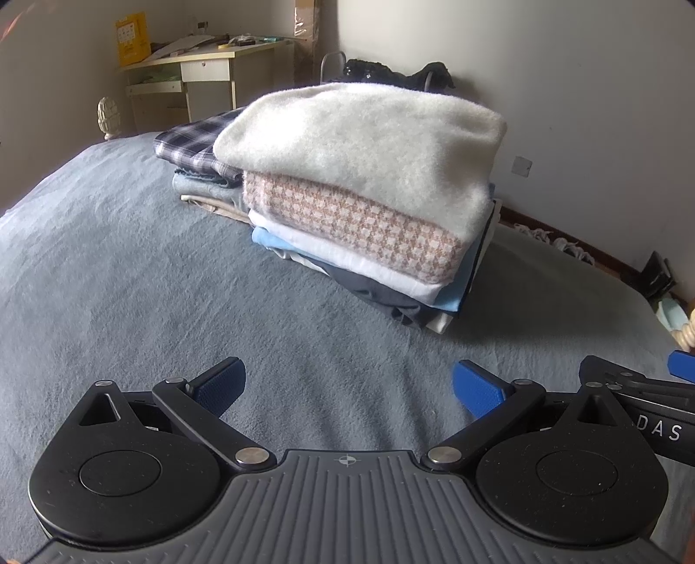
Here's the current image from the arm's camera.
Depth of the desk seen at (204, 65) from the viewer in centimeters? 99.6 centimeters.
Depth of the plaid garment seen at (190, 138) from the viewer in centimeters? 44.6 centimeters.
Depth of the blue-grey bed seen at (130, 269) from the viewer in centimeters? 41.7 centimeters.
Depth of the fluffy white sweater seen at (365, 138) from the viewer in centimeters? 27.2 centimeters.
